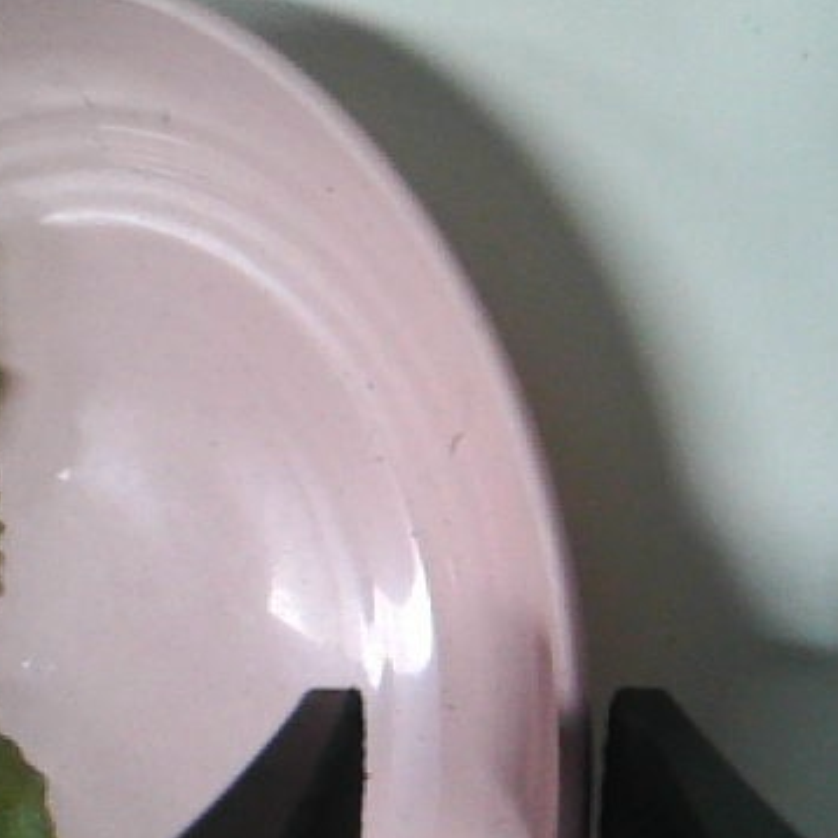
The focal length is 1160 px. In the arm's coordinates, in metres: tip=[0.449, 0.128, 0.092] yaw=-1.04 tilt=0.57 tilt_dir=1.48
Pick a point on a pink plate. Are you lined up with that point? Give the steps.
Pink plate: pixel (148, 275)
Going straight down, the gripper lands at: (550, 740)
Error right in the picture ~ -0.081 m
Error up in the picture ~ 0.060 m
Picture right, in the arm's axes = (cos(yaw), sin(yaw)) = (cos(-1.04), sin(-1.04)) = (0.506, -0.862)
Picture up, in the arm's axes = (-sin(yaw), cos(yaw)) = (0.862, 0.506)
Move = error right * picture right + error up * picture up = -0.081 * (0.506, -0.862) + 0.060 * (0.862, 0.506) = (0.011, 0.100) m
Target = tip + move = (0.449, 0.128) + (0.011, 0.100) = (0.460, 0.228) m
Distance to move = sqrt(0.011**2 + 0.100**2) = 0.101 m
Lined up (within 0.02 m)? 0.101 >= 0.02, so no
